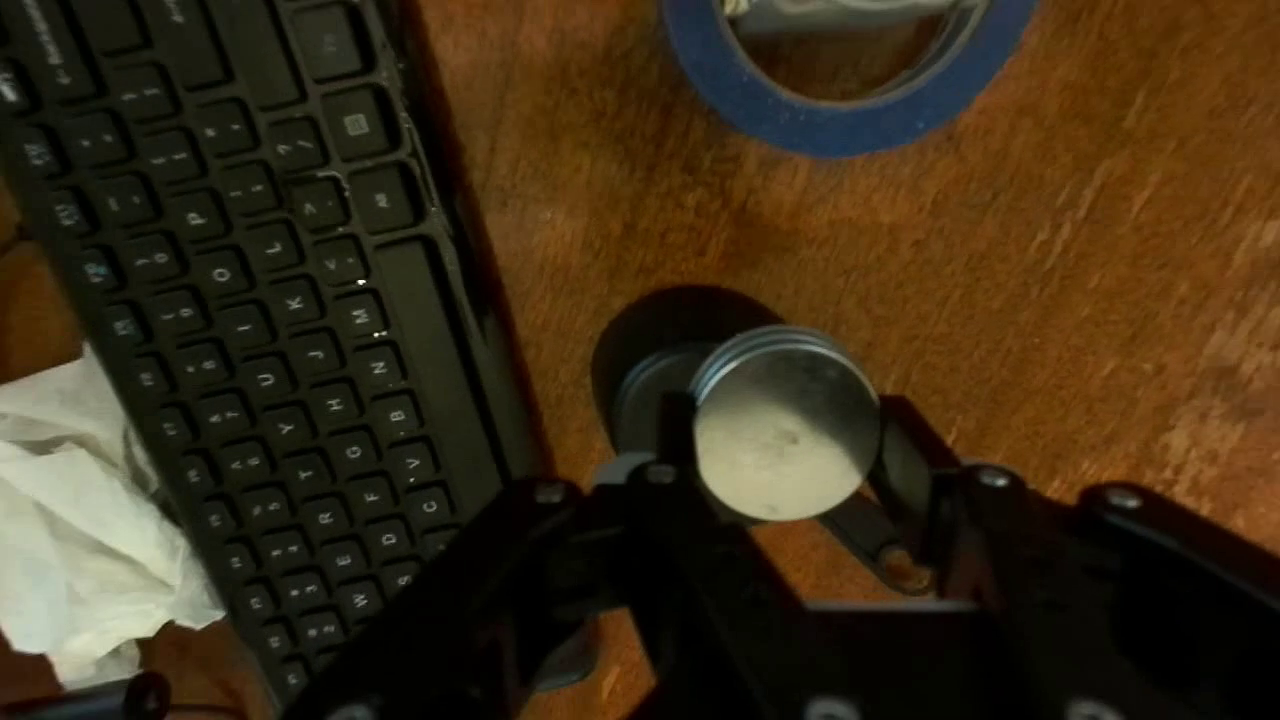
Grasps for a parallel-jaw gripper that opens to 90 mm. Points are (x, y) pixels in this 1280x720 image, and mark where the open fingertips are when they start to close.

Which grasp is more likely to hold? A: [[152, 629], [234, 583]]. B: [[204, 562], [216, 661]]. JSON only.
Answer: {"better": "A", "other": "slips"}

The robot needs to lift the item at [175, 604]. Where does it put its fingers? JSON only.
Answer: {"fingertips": [[151, 617], [222, 587]]}

